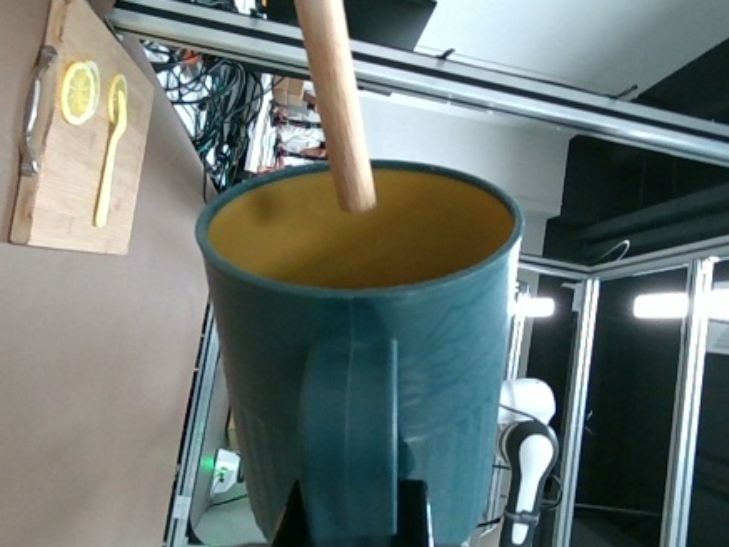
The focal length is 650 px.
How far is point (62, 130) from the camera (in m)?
0.61
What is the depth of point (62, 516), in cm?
86.7
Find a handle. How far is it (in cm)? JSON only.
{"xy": [329, 34], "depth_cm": 13.6}
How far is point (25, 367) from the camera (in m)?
0.66
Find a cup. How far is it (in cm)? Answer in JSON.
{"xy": [362, 322], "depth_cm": 12.2}
